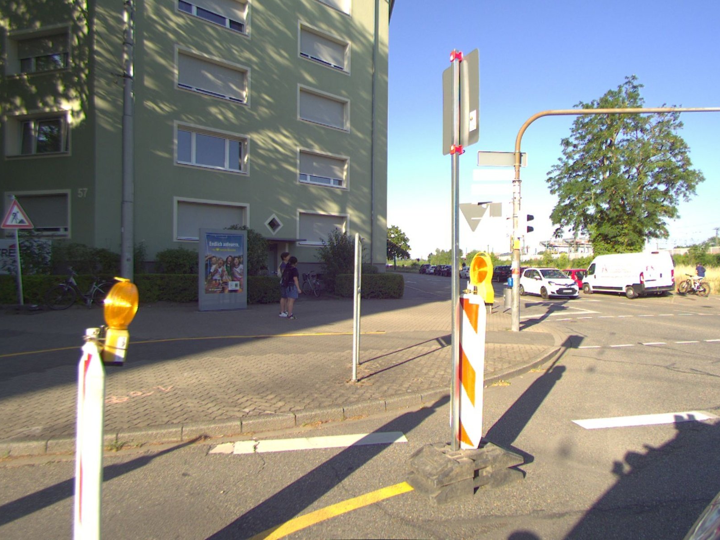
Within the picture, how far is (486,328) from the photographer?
34.8 ft

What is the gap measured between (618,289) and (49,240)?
90.0ft

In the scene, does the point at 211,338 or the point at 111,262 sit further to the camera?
the point at 111,262

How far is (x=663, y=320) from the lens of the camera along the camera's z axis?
11.9 m

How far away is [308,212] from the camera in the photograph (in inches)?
872

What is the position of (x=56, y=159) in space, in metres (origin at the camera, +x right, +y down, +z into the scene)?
(-10.97, -3.86, 16.70)

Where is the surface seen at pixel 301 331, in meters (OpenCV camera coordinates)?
(-1.25, 1.27, 9.65)

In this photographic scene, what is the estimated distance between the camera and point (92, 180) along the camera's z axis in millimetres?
16212

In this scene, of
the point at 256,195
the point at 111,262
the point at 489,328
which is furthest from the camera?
the point at 256,195

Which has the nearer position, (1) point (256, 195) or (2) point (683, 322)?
(2) point (683, 322)

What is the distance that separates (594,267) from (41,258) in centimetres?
2800

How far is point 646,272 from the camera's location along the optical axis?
23074mm

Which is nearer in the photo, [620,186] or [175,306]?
[175,306]

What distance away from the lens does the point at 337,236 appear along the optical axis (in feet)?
67.3

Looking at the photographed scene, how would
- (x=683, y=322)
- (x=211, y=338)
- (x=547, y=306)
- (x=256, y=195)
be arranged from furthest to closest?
1. (x=256, y=195)
2. (x=547, y=306)
3. (x=683, y=322)
4. (x=211, y=338)

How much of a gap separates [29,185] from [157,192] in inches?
178

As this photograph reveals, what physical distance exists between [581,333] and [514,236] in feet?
8.81

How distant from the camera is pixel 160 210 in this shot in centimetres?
1756

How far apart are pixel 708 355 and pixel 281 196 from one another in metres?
17.1

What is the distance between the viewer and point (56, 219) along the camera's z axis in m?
17.2

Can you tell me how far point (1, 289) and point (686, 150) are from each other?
129ft

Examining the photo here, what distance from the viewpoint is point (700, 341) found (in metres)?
8.58

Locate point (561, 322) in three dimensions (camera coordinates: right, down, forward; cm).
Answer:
(574, 144, 1244)
